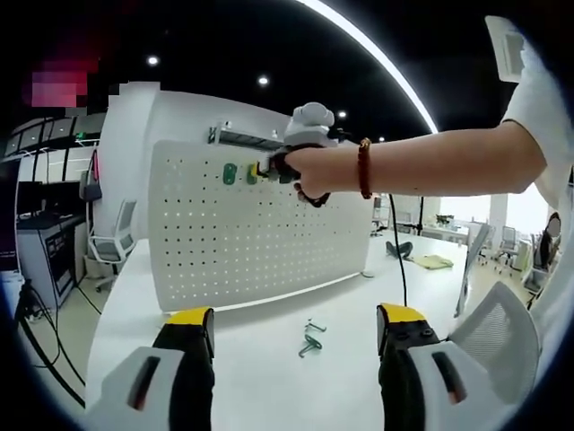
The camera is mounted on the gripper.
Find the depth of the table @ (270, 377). 8.7 inches
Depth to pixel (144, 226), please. 78.8 inches
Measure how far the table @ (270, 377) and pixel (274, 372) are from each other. 0.6 inches
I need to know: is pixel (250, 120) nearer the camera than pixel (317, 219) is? no
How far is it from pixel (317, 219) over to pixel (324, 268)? 6.5 inches
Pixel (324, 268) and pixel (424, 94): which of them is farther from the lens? pixel (424, 94)
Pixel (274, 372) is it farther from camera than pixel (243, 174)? no
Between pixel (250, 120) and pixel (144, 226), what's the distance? 90.5 inches
